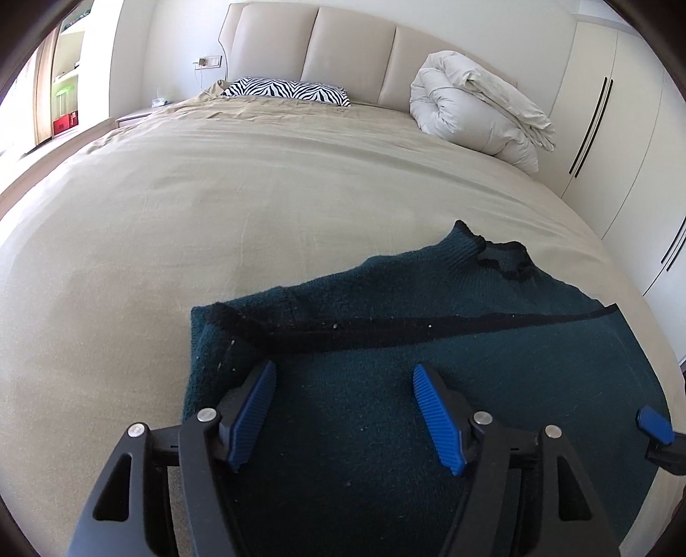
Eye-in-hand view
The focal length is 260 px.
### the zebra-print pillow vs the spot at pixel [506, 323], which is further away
The zebra-print pillow

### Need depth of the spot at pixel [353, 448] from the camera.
0.088 m

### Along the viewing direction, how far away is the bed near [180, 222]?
0.171 m

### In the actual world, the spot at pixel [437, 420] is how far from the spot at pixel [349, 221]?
0.177 m

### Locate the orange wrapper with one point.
Not in the image

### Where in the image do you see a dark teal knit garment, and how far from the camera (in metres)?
[357, 400], 0.102 m

